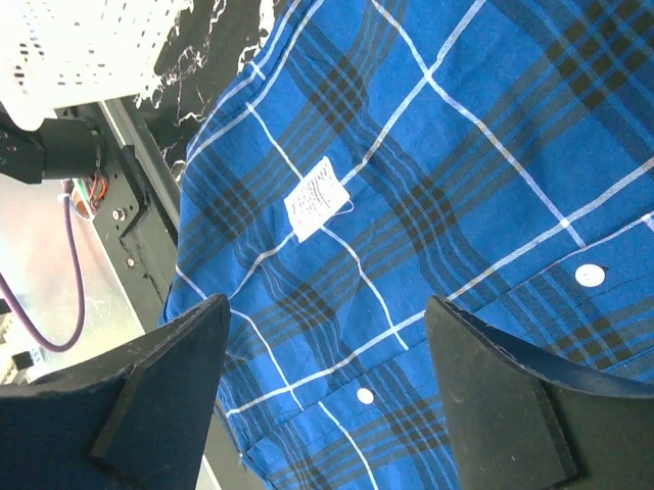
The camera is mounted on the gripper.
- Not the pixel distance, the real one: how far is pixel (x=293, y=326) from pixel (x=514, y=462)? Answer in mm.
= 261
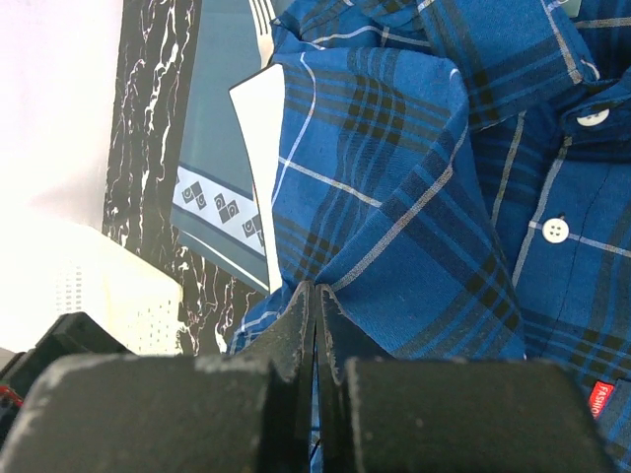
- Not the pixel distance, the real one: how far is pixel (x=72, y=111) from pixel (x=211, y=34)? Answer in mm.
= 308
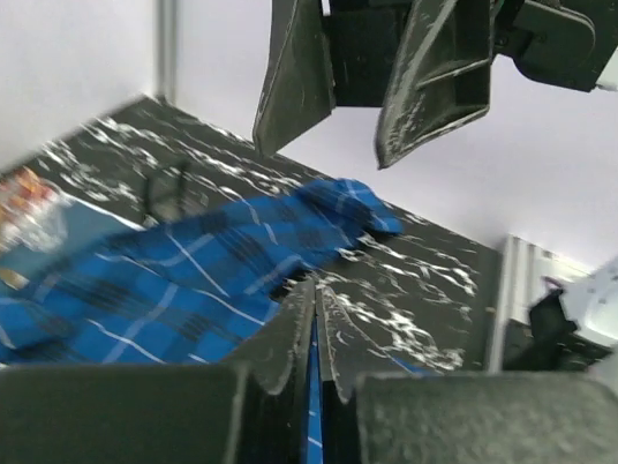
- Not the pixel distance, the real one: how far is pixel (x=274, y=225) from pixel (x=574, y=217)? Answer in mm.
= 512
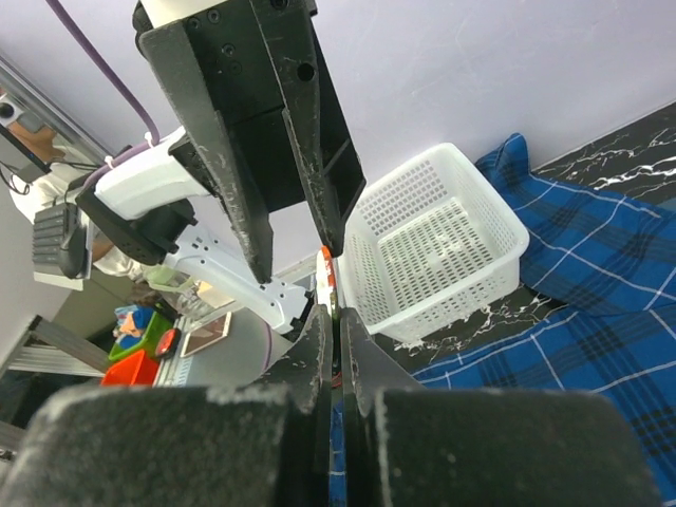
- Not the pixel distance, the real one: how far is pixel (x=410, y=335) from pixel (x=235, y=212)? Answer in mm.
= 483
